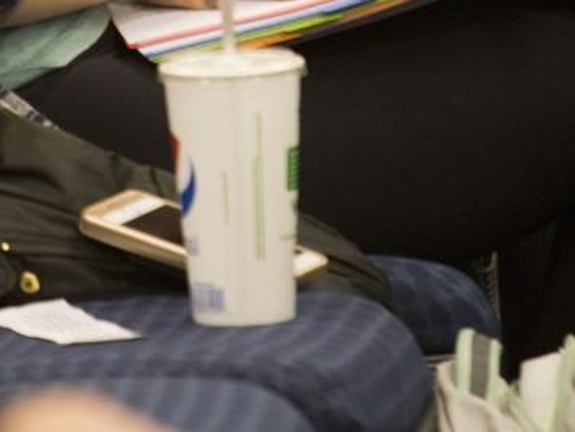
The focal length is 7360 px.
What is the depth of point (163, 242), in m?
5.04
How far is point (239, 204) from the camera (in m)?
4.95
